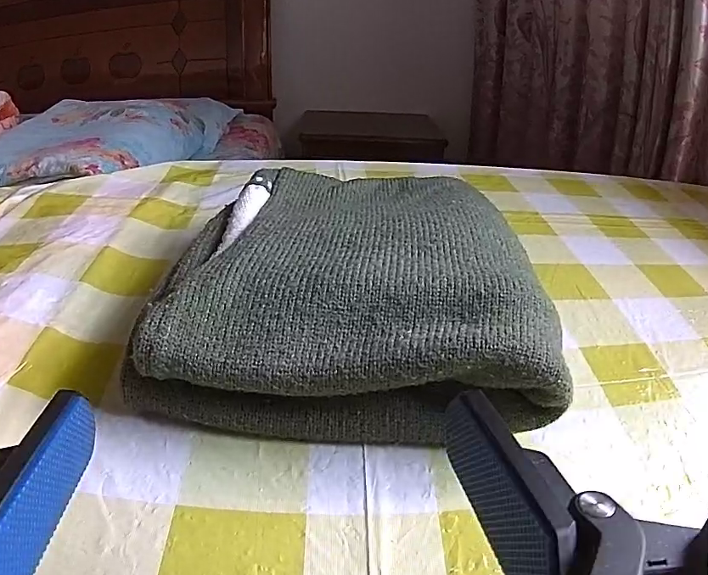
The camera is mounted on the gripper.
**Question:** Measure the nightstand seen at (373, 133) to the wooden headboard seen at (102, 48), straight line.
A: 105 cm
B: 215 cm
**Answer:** A

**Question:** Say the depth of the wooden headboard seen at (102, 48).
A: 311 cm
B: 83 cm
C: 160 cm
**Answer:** C

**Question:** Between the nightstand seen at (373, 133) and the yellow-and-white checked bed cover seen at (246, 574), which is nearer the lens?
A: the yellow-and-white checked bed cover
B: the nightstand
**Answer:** A

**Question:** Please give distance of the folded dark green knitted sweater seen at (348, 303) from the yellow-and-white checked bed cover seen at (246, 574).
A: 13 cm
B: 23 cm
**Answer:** A

